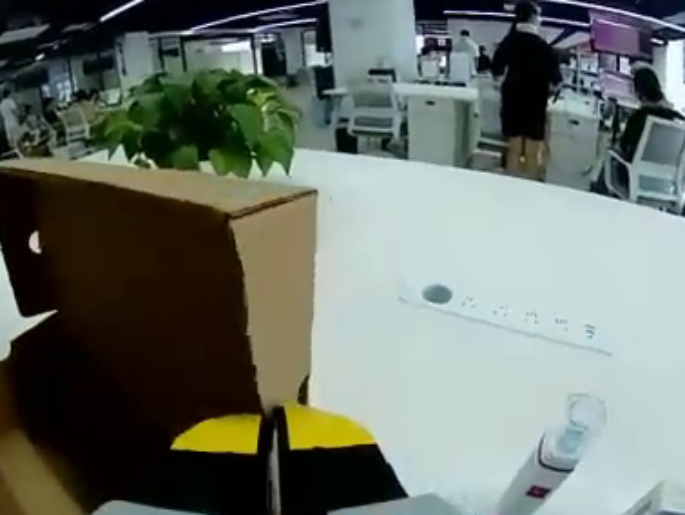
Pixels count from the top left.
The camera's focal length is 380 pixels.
the spot at pixel (x=560, y=276) minus the power strip near (x=508, y=314) depth:
0.2 ft
depth of the tube near (x=551, y=459):
0.6 ft
Euclidean distance the tube near (x=551, y=459) to the power strip near (x=508, y=314):
0.9 ft
measured depth of the spot at pixel (x=17, y=44):
12.1 ft
measured depth of the spot at pixel (x=385, y=265):
1.8 ft
closer: the spot at pixel (x=48, y=17) or the spot at pixel (x=6, y=17):
the spot at pixel (x=6, y=17)
the spot at pixel (x=564, y=49) camera range:
15.6 ft
